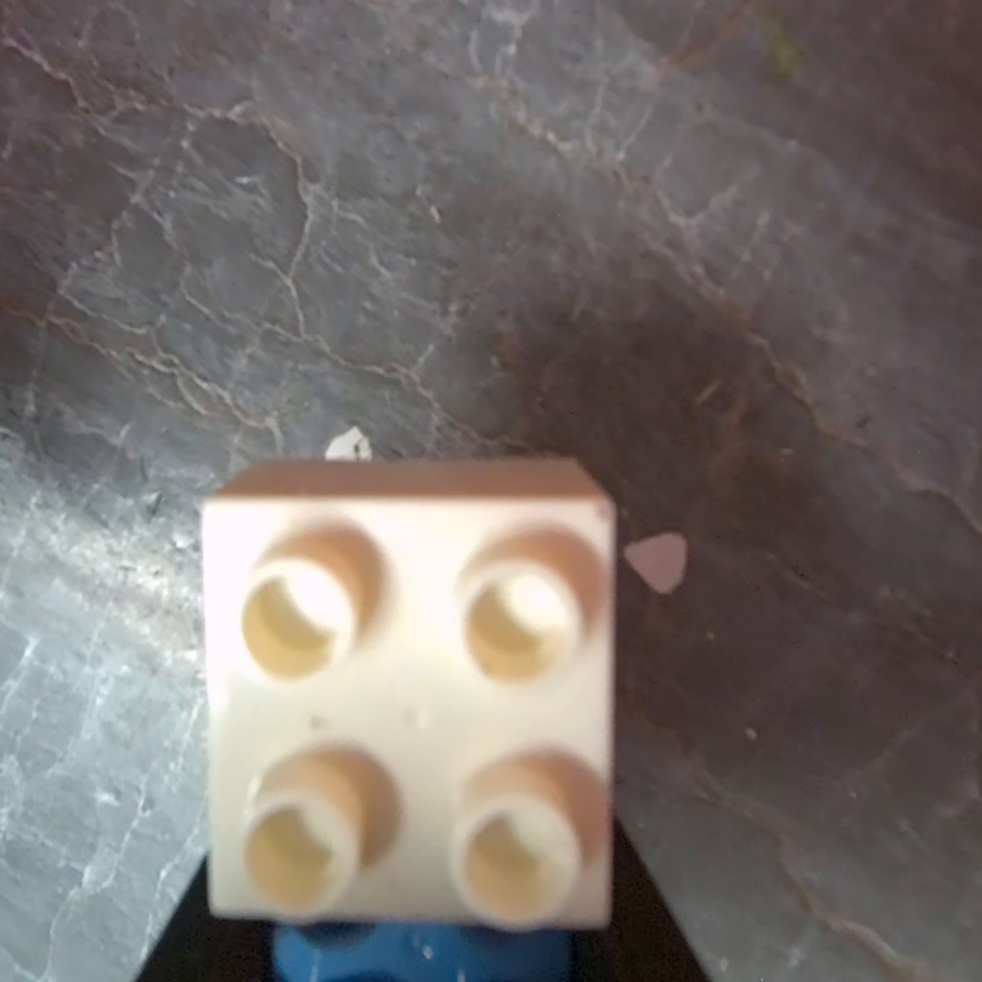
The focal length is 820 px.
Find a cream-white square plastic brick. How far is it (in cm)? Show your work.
Position in the image: (410, 591)
Edges: (210, 697), (612, 693)
Size in the image = √((612 − 210)² + (697 − 693)²) = 402 px
True size ≈ 3.1 cm
Depth = focal length × true size ÷ size in the image = 820 × 3.1 ÷ 402 = 6.3 cm
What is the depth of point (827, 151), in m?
0.116
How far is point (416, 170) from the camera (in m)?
0.121
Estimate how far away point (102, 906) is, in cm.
13.3
